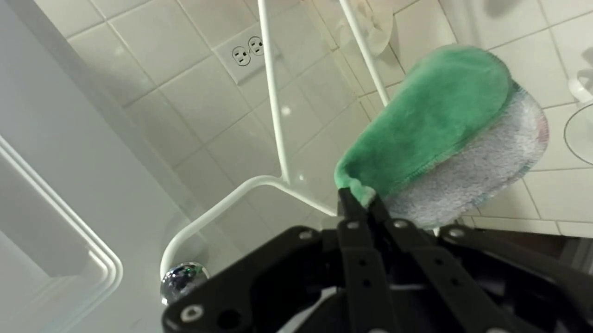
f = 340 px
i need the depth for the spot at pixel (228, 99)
56.5 cm
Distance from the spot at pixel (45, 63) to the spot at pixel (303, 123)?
47.3 cm
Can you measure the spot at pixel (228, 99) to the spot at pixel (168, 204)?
36.7 cm
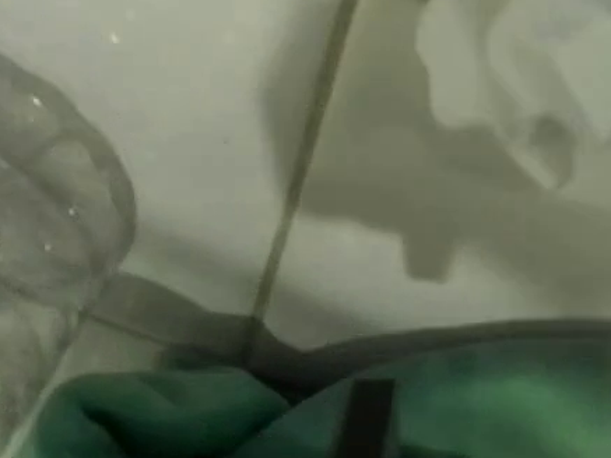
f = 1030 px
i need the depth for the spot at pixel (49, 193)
20.1 cm
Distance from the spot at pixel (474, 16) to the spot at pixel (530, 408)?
8.3 cm
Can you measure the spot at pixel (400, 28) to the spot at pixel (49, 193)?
7.5 cm
